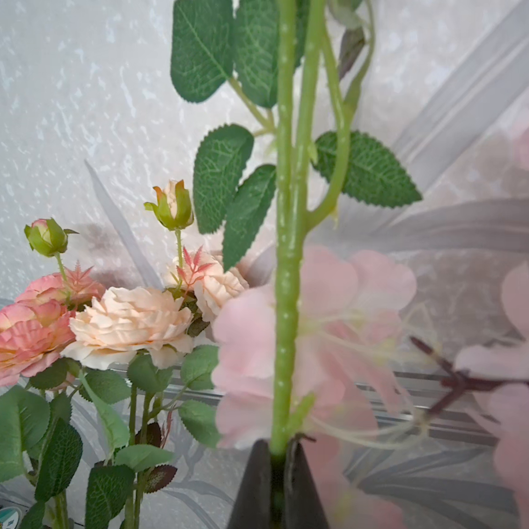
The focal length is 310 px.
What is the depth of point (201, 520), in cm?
48.1
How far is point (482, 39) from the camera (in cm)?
18.2
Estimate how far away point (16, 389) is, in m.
0.19
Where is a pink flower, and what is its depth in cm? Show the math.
Position in the image: (17, 344)
Endpoints: (3, 308), (33, 375)
Size in pixels = sqrt((33 - 3)**2 + (375 - 308)**2) = 73 px
True size ~ 5.2 cm
Distance from the camera = focal length * true size / size in pixels = 310 * 5.2 / 73 = 22.1 cm
